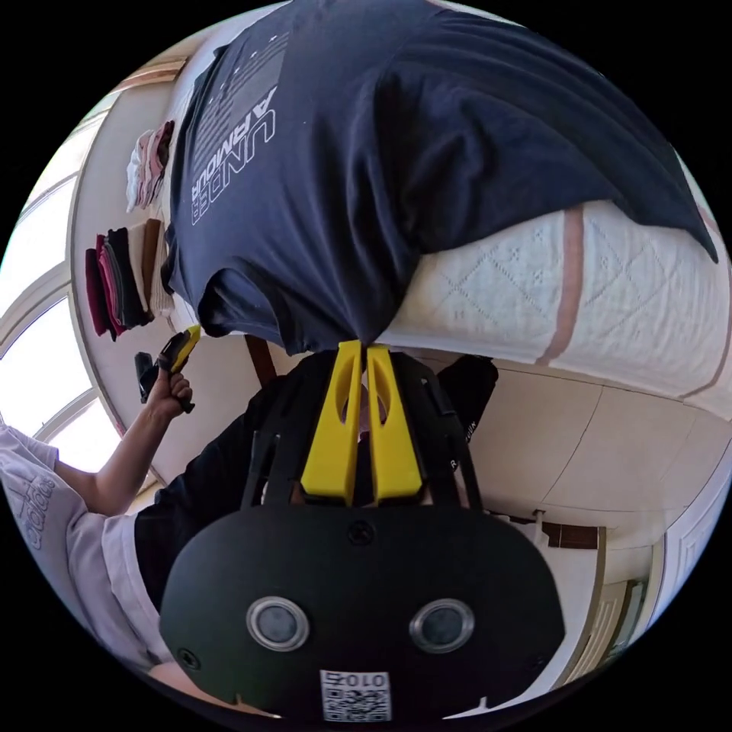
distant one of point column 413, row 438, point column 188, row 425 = point column 188, row 425
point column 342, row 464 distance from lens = 2.6 inches
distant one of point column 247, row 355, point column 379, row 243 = point column 247, row 355
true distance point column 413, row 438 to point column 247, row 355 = 58.7 inches
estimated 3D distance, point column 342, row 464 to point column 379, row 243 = 4.7 inches
